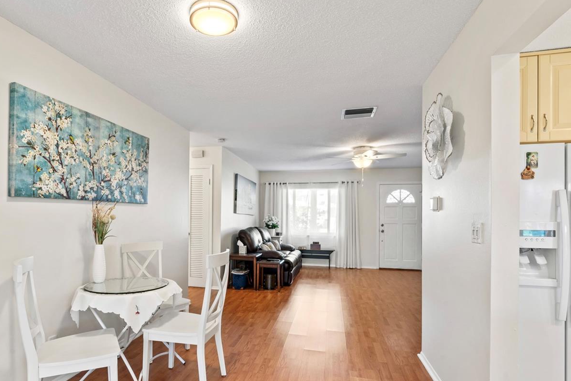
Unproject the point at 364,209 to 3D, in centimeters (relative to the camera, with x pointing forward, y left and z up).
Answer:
(822, -183, -47)

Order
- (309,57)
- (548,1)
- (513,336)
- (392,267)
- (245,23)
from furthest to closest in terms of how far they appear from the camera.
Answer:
(392,267) > (309,57) > (245,23) > (513,336) > (548,1)

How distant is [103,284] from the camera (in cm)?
235

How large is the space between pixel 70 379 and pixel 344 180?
6932mm

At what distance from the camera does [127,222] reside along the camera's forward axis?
9.88ft

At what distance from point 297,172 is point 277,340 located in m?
5.58

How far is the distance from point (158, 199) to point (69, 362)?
7.11 feet

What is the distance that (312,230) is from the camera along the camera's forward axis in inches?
329

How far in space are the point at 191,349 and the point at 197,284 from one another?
249 cm

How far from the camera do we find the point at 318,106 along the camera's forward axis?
143 inches

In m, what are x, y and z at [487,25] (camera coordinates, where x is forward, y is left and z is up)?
(1.94, -1.03, 0.85)

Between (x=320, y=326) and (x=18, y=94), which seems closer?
(x=18, y=94)

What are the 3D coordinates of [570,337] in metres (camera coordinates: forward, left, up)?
(2.08, -1.64, -0.86)

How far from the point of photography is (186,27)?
6.83 feet

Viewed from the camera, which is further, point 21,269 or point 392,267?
point 392,267

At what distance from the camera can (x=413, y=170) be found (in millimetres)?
8135

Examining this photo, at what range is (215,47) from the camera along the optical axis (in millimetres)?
2339

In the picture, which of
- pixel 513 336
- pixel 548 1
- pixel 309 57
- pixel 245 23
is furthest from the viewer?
pixel 309 57

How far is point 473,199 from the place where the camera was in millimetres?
2022

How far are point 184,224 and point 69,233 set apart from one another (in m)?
1.93

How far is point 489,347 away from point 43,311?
8.85 ft

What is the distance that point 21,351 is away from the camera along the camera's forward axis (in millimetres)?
1874

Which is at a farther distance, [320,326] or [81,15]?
[320,326]
